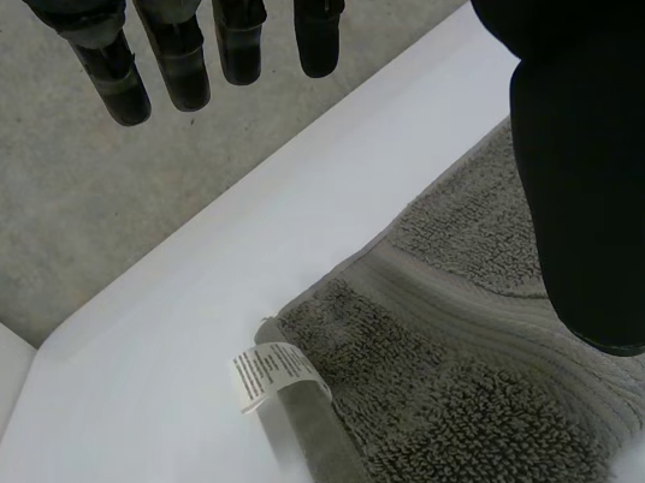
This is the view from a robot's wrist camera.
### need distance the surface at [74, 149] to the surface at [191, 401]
The distance is about 42.4cm.

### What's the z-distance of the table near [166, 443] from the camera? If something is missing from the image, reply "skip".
Looks like 29.9cm.

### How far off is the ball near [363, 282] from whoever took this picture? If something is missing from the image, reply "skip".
skip

